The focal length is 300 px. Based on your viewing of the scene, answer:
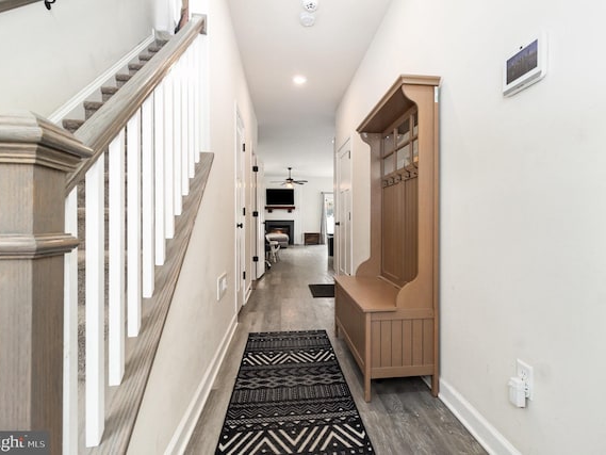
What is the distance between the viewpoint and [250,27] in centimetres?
288

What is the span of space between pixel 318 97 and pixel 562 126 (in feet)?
12.7

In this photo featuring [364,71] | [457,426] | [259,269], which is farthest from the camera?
[259,269]

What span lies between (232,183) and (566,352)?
8.43 ft

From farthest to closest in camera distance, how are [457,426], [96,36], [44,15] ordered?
[96,36] > [44,15] > [457,426]

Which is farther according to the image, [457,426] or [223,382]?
[223,382]

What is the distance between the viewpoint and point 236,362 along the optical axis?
2.21 meters

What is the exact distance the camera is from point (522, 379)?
45.4 inches

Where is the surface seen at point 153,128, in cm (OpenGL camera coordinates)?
(-52, 35, -110)

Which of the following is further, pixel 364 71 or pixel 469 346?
pixel 364 71

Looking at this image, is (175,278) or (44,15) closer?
(175,278)

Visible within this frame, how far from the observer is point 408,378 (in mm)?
1959

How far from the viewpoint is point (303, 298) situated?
12.9 feet

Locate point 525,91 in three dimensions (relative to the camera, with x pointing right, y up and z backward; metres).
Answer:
(0.87, 0.53, -1.14)

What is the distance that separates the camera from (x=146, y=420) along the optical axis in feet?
3.38

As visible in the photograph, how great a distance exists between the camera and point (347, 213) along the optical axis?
427cm

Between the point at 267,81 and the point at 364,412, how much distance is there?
379 centimetres

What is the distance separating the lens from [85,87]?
7.54ft

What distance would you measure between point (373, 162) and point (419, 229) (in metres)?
1.04

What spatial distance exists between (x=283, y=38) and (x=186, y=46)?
1.90 m

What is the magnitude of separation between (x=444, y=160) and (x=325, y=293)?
2.85 meters

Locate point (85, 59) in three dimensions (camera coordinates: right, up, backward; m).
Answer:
(-1.60, 1.24, -2.32)

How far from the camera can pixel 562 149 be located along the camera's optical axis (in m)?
0.98
